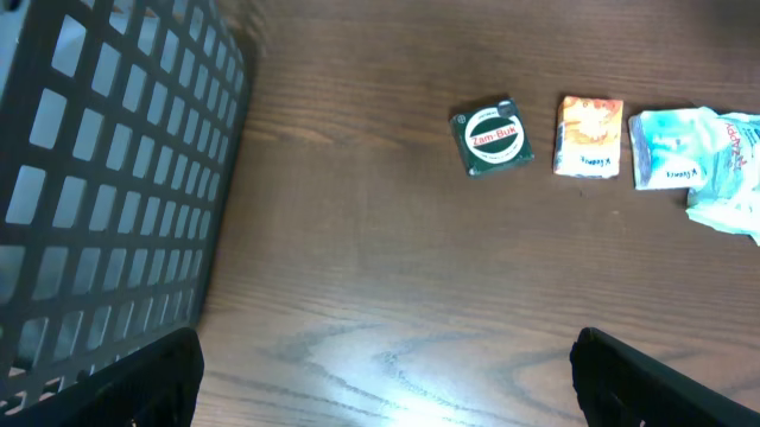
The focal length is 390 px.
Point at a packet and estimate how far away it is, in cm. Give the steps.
Location: (587, 155)
Endpoints: (585, 177), (592, 99)
Size in the image = √((592 − 585)² + (177 − 99)²) = 78 px
True size ≈ 7.6 cm
Depth = focal length × true size / size in the image = 390 × 7.6 / 78 = 38.0 cm
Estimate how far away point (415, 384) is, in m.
0.37
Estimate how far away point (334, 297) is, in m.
0.39
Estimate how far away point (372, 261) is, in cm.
39.0
